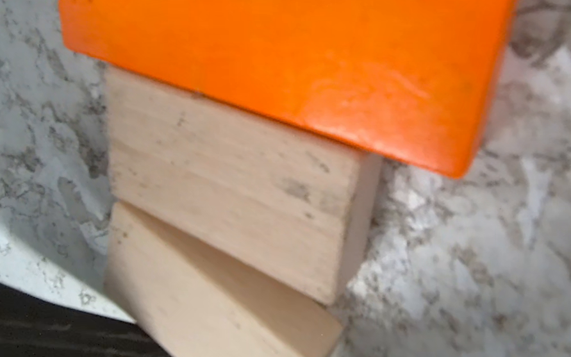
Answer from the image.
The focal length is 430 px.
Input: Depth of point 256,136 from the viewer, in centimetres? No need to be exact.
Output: About 8 cm.
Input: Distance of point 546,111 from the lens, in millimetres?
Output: Depth: 62 mm.
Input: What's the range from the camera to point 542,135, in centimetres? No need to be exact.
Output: Its depth is about 6 cm.
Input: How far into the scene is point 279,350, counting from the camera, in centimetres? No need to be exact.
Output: Looks like 8 cm.
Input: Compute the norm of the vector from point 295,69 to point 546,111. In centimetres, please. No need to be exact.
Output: 4 cm or so.
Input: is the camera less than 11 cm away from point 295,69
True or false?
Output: True
